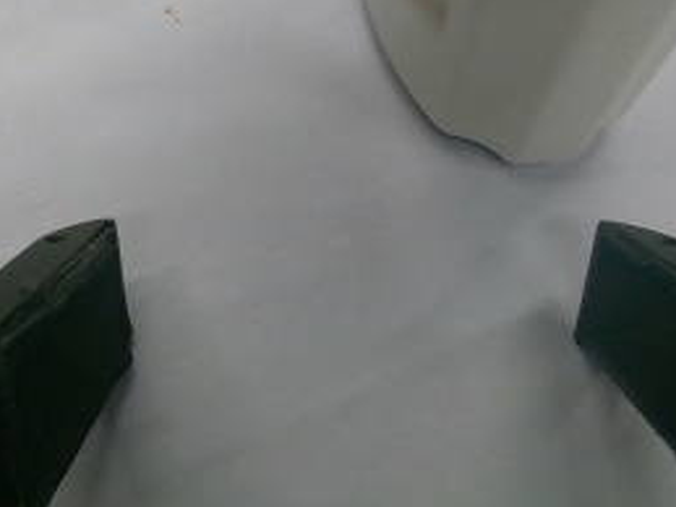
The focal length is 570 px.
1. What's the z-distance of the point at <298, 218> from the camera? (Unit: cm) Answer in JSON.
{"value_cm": 11}
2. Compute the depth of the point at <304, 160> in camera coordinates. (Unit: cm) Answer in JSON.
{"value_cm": 12}
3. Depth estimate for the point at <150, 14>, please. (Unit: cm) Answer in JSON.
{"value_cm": 13}
